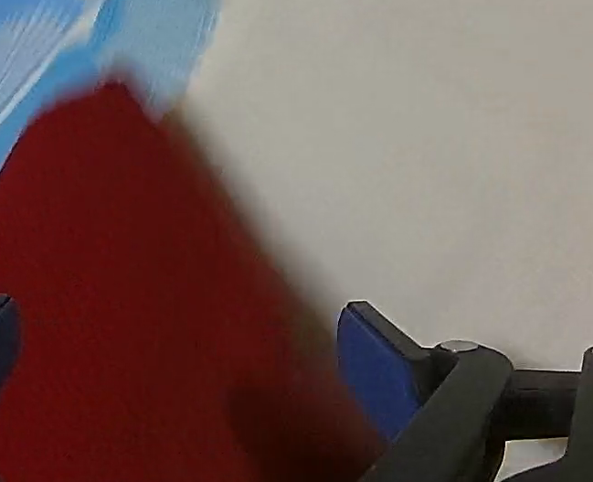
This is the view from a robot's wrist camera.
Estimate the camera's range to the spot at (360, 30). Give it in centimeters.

Maybe 30.6 centimeters.

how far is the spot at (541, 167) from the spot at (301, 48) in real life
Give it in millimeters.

Best guess: 142 millimeters.

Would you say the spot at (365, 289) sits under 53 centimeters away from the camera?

yes

